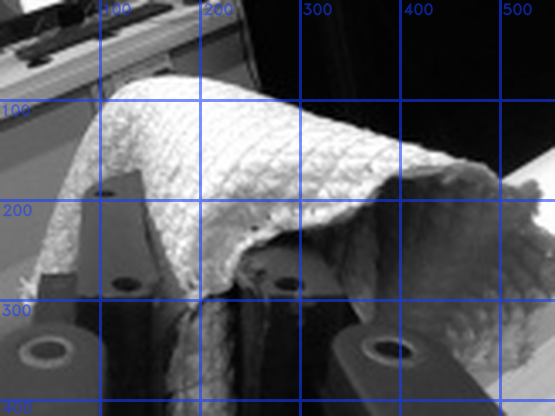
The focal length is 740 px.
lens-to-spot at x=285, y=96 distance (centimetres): 175
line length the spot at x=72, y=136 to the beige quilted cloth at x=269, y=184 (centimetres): 173
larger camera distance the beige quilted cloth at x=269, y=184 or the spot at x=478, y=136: spot at x=478, y=136
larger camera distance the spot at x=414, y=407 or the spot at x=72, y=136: spot at x=72, y=136
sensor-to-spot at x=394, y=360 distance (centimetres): 7
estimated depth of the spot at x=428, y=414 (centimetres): 7
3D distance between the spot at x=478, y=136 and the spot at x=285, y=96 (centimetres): 42
